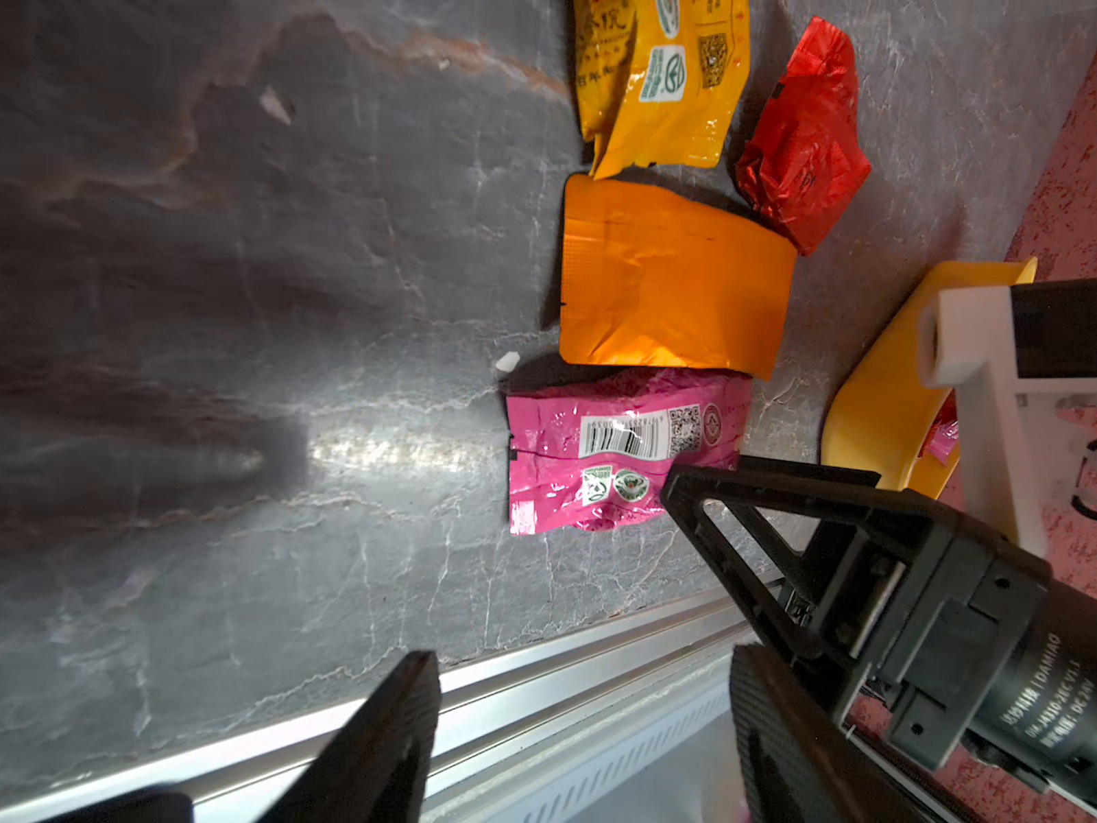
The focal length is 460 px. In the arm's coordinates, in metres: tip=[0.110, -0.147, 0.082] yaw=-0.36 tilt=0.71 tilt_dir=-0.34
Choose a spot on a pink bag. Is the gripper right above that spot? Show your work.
Pink bag: at (602, 435)
Going straight down, the gripper lands at: (431, 495)
Gap right in the picture ≈ 0.056 m
Gap up in the picture ≈ 0.006 m
Picture right, in the arm's axes = (cos(yaw), sin(yaw)) = (cos(-0.36), sin(-0.36)) = (0.936, -0.352)
Picture up, in the arm's axes = (-sin(yaw), cos(yaw)) = (0.352, 0.936)
Move = gap right × picture right + gap up × picture up = 0.056 × (0.936, -0.352) + 0.006 × (0.352, 0.936) = (0.055, -0.014) m
Target = tip + move = (0.110, -0.147) + (0.055, -0.014) = (0.165, -0.161) m
Distance to move = √(0.055² + (-0.014)²) = 0.057 m
Lined up (within 0.02 m)? 0.057 ≥ 0.02, so no
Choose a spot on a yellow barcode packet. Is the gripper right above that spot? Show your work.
Yellow barcode packet: at (661, 53)
Going straight down, the gripper lands at: (431, 495)
Gap right in the picture ≈ 0.068 m
Gap up in the picture ≈ 0.111 m
Picture right, in the arm's axes = (cos(yaw), sin(yaw)) = (cos(-0.36), sin(-0.36)) = (0.936, -0.352)
Picture up, in the arm's axes = (-sin(yaw), cos(yaw)) = (0.352, 0.936)
Move = gap right × picture right + gap up × picture up = 0.068 × (0.936, -0.352) + 0.111 × (0.352, 0.936) = (0.103, 0.080) m
Target = tip + move = (0.110, -0.147) + (0.103, 0.080) = (0.213, -0.067) m
Distance to move = √(0.103² + 0.080²) = 0.130 m
Lined up (within 0.02 m)? 0.130 ≥ 0.02, so no
